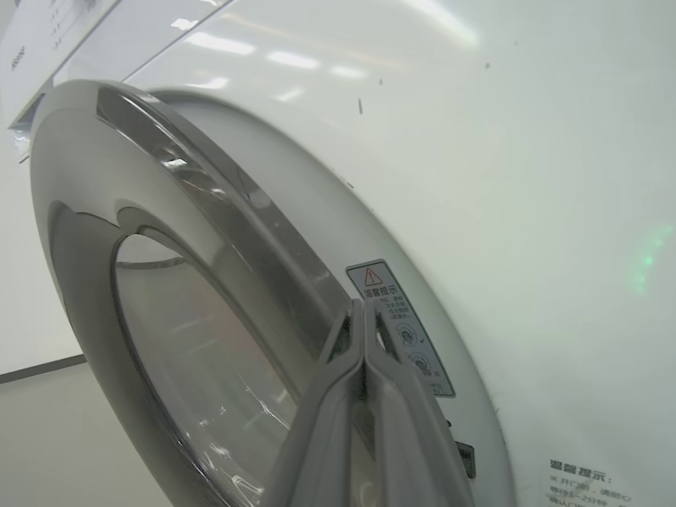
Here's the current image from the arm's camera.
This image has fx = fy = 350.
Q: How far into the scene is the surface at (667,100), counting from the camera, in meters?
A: I'd estimate 0.081 m.
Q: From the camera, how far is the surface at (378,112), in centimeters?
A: I'd say 16.6 cm.
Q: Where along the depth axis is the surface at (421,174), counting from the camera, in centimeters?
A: The camera is 16.6 cm from the surface at (421,174).
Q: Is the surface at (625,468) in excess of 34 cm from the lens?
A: no
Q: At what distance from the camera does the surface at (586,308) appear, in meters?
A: Roughly 0.138 m from the viewpoint.
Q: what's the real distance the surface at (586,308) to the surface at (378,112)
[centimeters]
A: Best guess: 12.6 cm.
